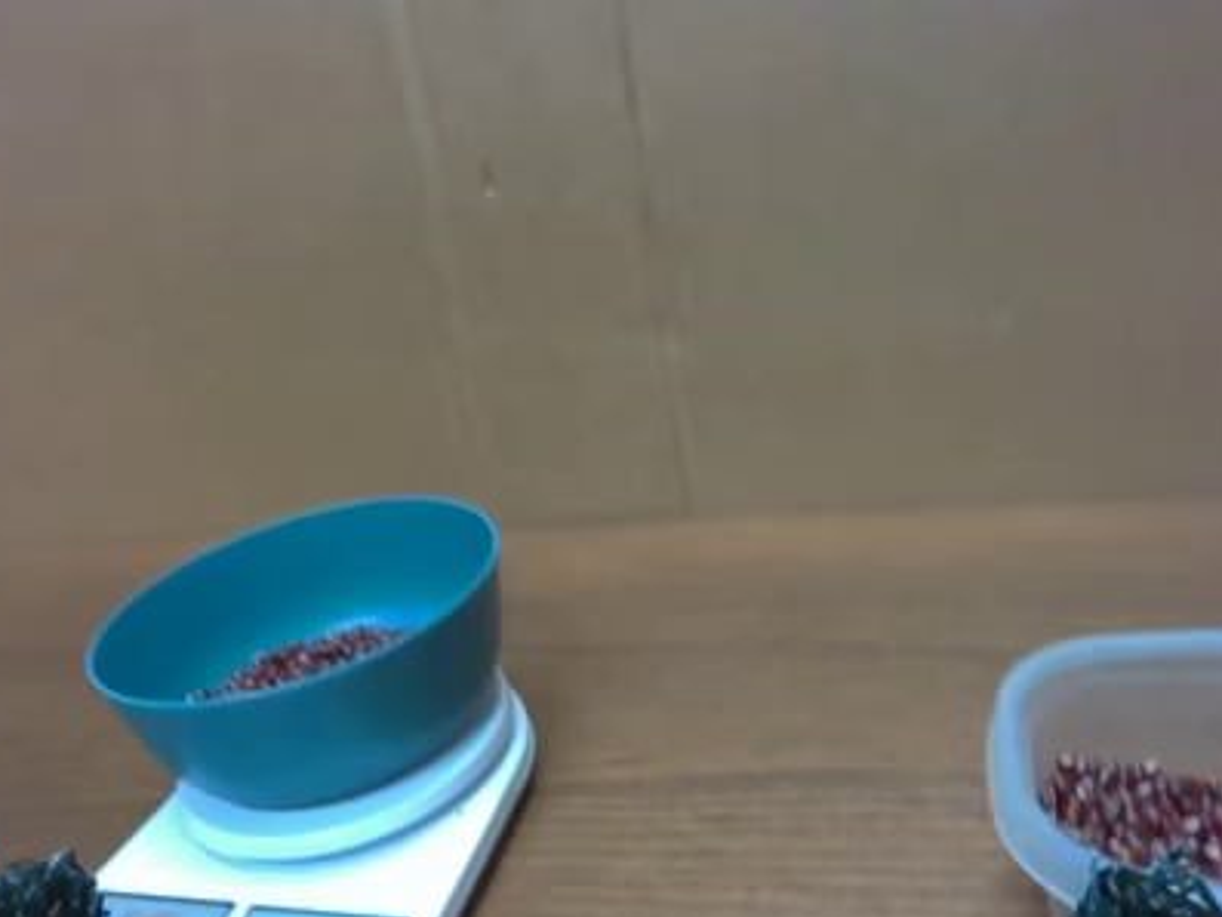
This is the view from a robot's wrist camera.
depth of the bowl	0.353 m
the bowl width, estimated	0.136 m
